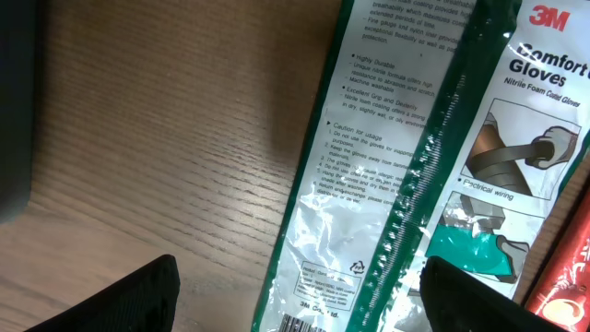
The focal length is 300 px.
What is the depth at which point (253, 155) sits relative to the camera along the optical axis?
0.169 metres

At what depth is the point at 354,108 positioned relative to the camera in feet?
0.495

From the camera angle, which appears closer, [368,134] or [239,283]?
[368,134]

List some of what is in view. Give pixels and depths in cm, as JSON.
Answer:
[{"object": "glove pack", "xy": [406, 166], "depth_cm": 15.2}]

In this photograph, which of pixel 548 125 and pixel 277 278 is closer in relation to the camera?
pixel 548 125

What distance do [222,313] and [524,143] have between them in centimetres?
19.8

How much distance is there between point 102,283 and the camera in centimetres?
19.9

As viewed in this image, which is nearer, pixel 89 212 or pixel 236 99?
pixel 236 99

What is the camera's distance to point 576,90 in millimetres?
136

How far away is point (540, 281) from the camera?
0.168 meters

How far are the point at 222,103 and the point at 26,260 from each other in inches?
6.96

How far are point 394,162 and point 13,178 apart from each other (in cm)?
21.3

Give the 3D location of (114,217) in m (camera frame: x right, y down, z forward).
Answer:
(-0.115, 0.032, 0.186)

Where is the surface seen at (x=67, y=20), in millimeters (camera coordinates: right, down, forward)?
(-124, -79, 160)

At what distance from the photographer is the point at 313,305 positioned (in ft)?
0.573

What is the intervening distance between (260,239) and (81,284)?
131mm

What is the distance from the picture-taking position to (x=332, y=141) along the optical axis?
15.5 cm

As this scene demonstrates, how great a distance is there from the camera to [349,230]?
163mm
